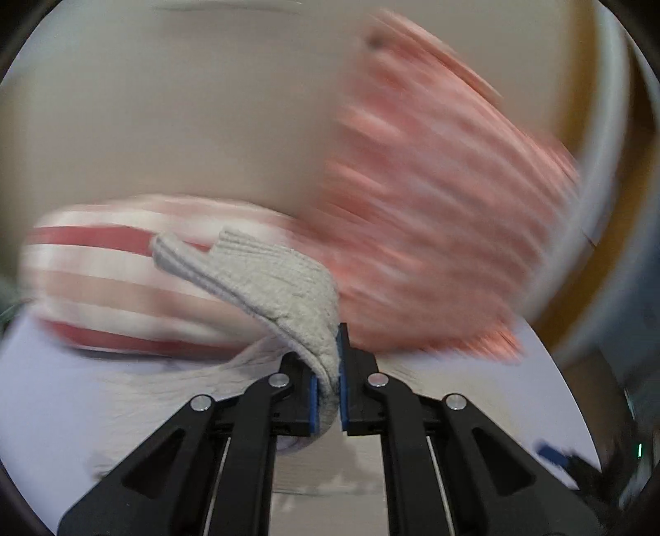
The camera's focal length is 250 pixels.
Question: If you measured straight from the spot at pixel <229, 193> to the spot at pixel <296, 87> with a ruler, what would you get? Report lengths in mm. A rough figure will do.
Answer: 164 millimeters

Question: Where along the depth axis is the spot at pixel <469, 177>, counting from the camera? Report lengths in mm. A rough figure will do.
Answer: 233 millimeters

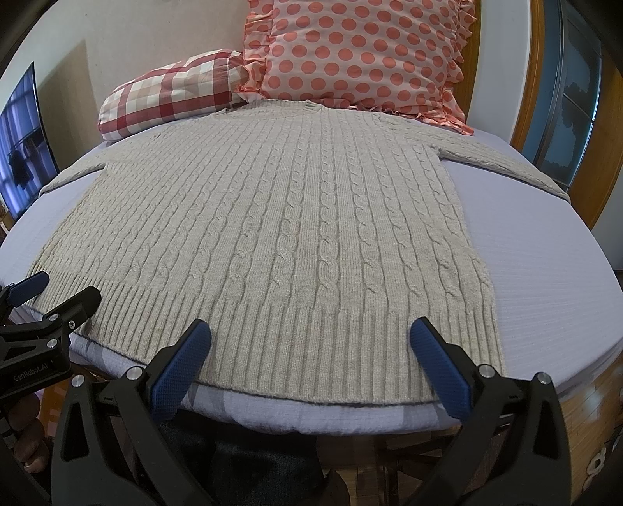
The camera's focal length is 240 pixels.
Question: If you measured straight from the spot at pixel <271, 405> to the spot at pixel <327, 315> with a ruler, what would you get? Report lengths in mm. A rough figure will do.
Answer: 49 millimeters

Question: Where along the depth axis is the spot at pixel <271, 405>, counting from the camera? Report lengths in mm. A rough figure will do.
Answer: 84 millimeters

